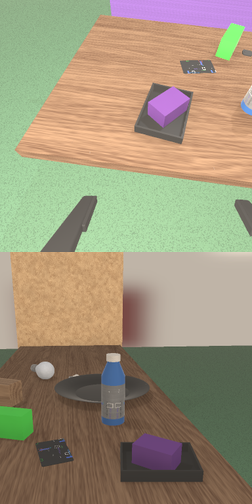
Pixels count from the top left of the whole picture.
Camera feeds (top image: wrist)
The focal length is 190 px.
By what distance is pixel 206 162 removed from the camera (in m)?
0.31

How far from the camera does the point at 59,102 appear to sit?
0.42 m

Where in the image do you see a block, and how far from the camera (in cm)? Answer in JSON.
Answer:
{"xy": [168, 106], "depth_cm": 34.5}

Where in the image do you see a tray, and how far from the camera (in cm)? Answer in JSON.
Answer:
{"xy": [152, 123], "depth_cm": 36.9}

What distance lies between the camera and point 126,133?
1.187 ft

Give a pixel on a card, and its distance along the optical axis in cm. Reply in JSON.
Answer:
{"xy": [197, 66], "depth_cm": 47.0}

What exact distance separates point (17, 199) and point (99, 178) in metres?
0.38

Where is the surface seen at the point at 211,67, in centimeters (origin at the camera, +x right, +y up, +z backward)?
(22.5, 15.3, -46.6)

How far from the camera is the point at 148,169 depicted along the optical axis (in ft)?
1.06

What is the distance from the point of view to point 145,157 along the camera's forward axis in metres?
0.33

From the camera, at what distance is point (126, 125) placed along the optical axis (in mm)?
374

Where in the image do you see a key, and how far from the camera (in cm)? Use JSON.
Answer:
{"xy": [248, 53], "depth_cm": 49.2}

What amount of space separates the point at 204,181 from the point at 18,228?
89.7 centimetres

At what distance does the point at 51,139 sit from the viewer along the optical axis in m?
0.37

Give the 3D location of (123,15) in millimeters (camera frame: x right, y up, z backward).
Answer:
(-6, 460, -795)

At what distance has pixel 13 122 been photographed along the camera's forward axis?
124.7 centimetres

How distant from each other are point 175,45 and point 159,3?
30.8 cm

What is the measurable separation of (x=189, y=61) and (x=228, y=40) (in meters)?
0.11
